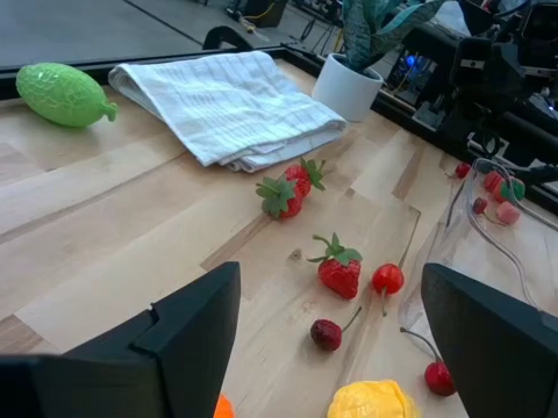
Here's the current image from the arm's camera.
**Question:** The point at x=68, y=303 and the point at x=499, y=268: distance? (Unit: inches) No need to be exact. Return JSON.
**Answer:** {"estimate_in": 15}

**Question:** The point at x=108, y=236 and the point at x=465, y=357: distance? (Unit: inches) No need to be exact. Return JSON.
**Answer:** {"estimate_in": 8}

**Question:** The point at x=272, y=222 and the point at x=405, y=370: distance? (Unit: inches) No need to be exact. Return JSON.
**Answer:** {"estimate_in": 6}

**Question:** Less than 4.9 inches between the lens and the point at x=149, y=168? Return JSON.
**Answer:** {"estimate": false}

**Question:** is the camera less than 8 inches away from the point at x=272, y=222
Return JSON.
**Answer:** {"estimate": false}

